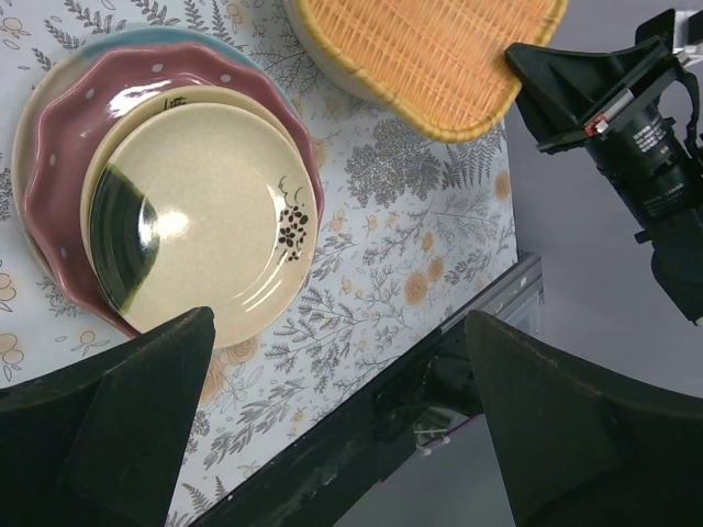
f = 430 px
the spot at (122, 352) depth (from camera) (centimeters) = 10.0
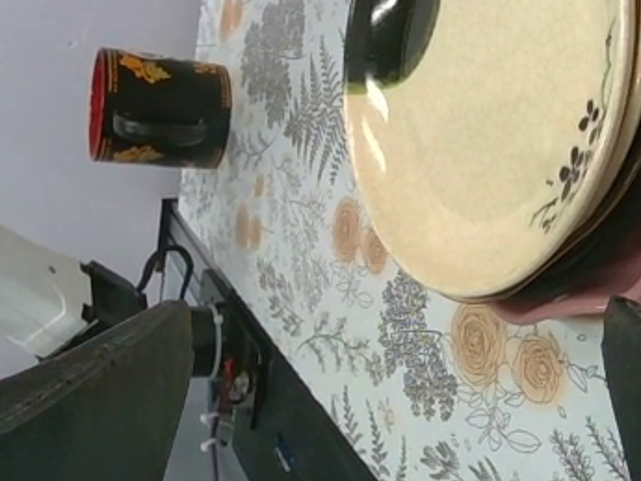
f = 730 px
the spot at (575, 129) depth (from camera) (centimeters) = 19.8
